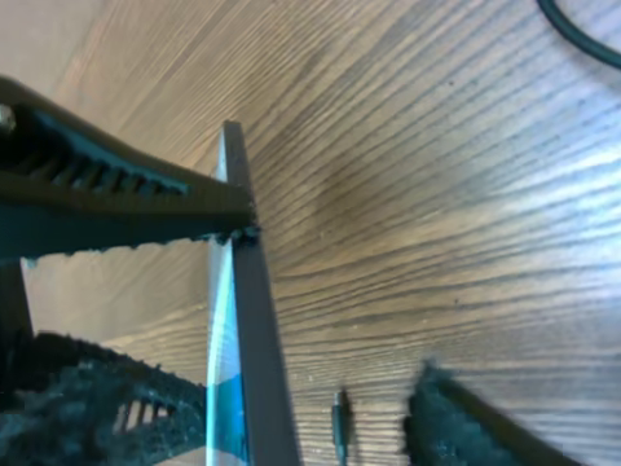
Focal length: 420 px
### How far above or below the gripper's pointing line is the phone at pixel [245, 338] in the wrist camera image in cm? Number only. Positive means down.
-2.0

